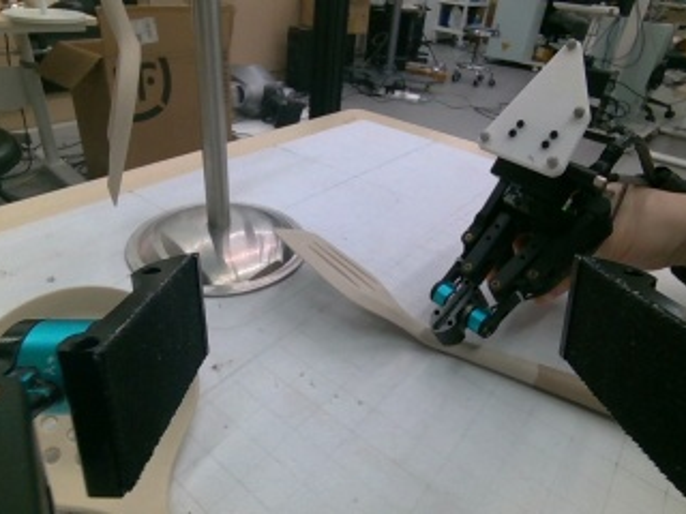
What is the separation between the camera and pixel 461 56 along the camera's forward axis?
4593 millimetres

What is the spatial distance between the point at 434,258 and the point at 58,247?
31.2cm

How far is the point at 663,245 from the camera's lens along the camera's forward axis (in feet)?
0.990

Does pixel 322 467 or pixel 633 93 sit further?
pixel 633 93

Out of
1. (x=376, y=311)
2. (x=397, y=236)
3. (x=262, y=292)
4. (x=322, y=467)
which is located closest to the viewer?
(x=322, y=467)

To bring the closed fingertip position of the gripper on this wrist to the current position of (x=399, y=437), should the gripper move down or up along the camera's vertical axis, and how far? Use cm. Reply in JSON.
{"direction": "down", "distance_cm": 9.0}

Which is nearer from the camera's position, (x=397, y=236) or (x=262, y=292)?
(x=262, y=292)

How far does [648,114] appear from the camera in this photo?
3.332 metres

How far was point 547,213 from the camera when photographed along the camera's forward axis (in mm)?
279

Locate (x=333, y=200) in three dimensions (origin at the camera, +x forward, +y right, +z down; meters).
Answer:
(0.486, -0.011, -0.059)

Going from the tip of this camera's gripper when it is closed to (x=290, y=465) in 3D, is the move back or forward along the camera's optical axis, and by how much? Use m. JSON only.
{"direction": "forward", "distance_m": 0.118}

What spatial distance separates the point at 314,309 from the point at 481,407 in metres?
0.130

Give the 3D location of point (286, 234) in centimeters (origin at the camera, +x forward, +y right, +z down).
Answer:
(36.9, -4.5, -1.8)

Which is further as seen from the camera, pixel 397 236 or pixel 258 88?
pixel 258 88

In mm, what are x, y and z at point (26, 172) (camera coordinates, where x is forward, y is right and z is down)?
(1837, -1267, -339)

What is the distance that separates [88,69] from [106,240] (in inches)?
54.70

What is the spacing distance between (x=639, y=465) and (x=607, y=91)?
3163mm

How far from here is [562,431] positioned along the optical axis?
263mm

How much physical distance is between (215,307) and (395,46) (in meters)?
3.568

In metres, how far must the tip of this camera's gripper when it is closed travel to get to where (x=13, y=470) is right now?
0.081

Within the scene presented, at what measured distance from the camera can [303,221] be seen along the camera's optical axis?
442mm

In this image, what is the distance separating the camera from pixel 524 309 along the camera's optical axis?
0.358 metres

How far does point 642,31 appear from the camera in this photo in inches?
112.06

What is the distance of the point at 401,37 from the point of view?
3.580 metres

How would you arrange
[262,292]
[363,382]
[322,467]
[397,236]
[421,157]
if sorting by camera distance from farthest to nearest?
[421,157], [397,236], [262,292], [363,382], [322,467]

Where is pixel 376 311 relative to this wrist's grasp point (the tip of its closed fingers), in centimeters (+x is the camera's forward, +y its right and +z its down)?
(21.0, 1.4, 3.1)

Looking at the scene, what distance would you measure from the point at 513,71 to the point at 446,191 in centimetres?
451.1
